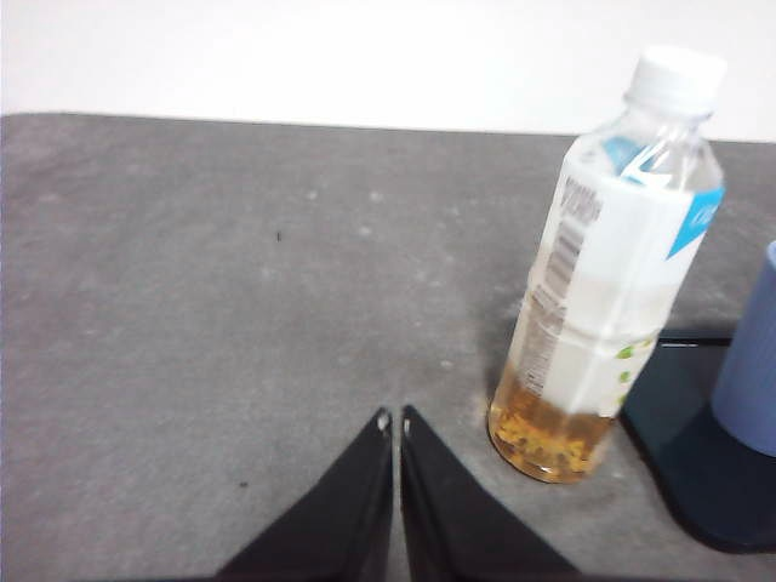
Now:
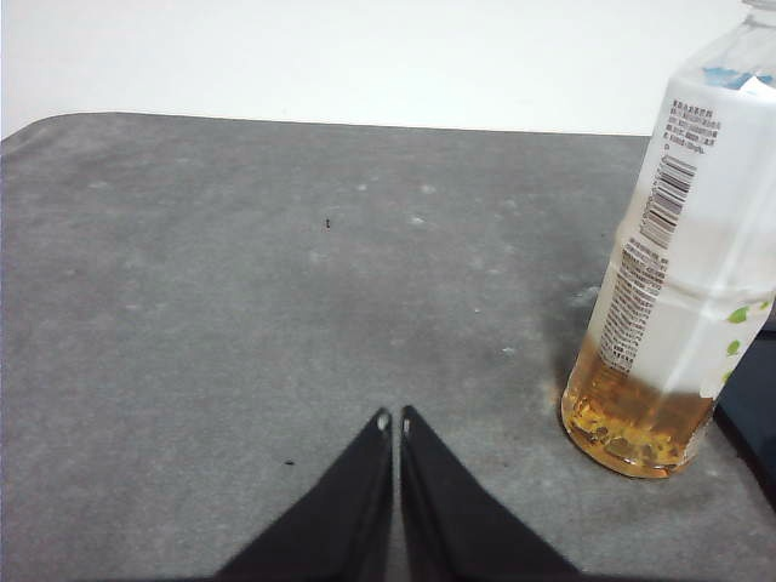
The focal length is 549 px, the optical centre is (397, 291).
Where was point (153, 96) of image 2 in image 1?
[99, 97]
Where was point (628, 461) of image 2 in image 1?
[544, 469]
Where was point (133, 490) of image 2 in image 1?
[99, 517]
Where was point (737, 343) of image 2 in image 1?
[627, 373]
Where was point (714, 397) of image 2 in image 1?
[611, 415]
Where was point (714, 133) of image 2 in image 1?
[598, 210]
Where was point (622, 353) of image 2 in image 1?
[534, 380]
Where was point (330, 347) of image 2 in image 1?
[281, 367]
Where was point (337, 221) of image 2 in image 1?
[288, 233]
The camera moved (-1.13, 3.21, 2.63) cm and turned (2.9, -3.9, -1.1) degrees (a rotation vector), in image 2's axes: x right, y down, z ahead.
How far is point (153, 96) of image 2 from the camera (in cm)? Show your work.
Same point in image 1: (99, 97)
Lens distortion: small
Without the rotation = (99, 97) rotated by (-2.9, 3.9, 1.1) degrees = (153, 129)
Parallax in y = 129 - 96 = 33 px
Pixels from centre = 129 - 291 = -162 px
Depth = (focal length * move down - pixels from centre * move ahead) / parallax = (549 * 3.21 - (-162) * 2.63) / 33 = (1762.29 - (-426.06)) / 33 = 2188.35 / 33 = 66.3 cm
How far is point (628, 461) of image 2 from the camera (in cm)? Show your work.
Same point in image 1: (544, 469)
Lens distortion: small
Without the rotation = (544, 469) rotated by (-2.9, 3.9, 1.1) degrees = (584, 508)
Parallax in y = 508 - 461 = 47 px
Pixels from centre = 508 - 291 = 217 px
Depth = (focal length * move down - pixels from centre * move ahead) / parallax = (549 * 3.21 - 217 * 2.63) / 47 = (1762.29 - 570.71) / 47 = 1191.58 / 47 = 25.4 cm
